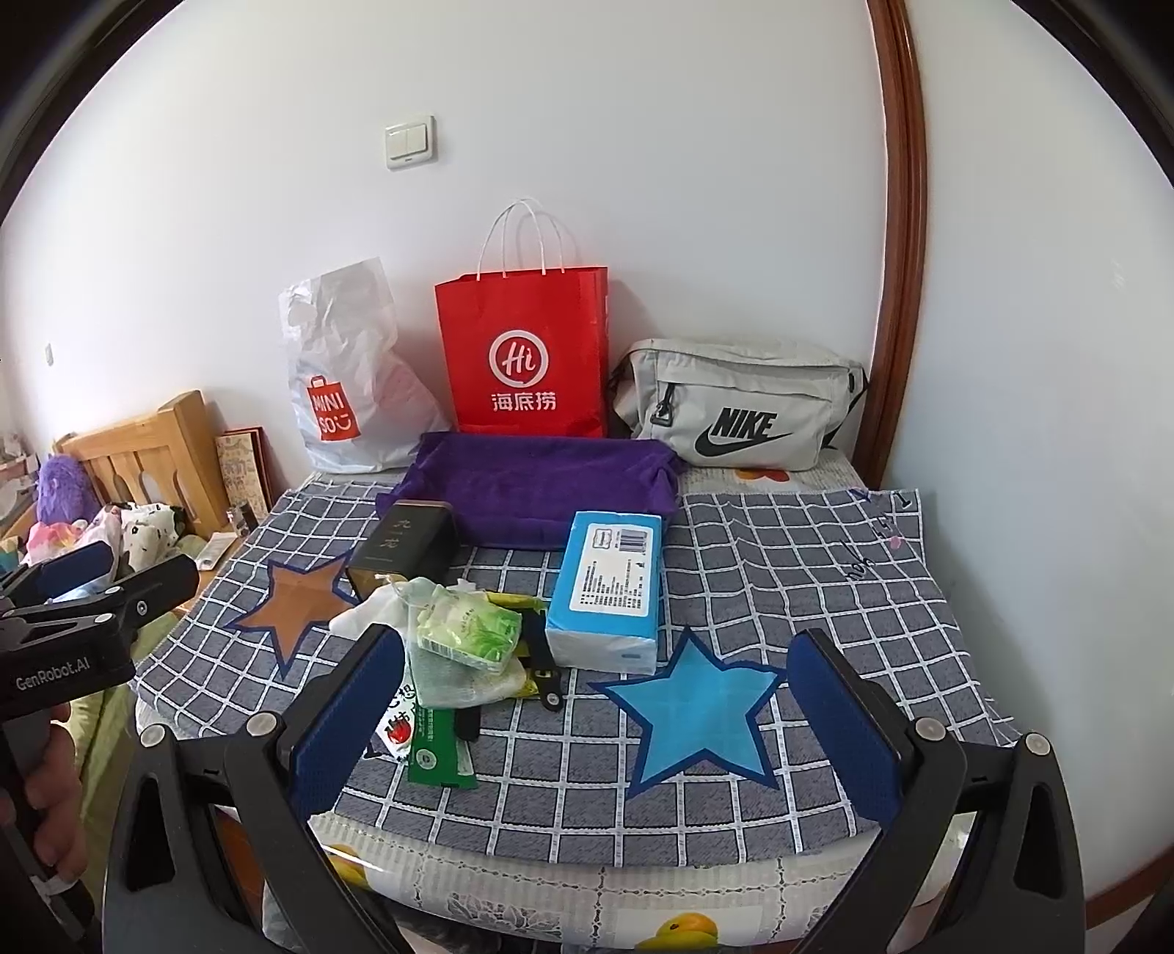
Prompt: open gripper how much for the blue tissue pack? No need to be exact.
Response: I'd estimate 3 inches.

Prompt: What's the depth to the purple towel? No need to be exact.
Response: The camera is 24 inches from the purple towel.

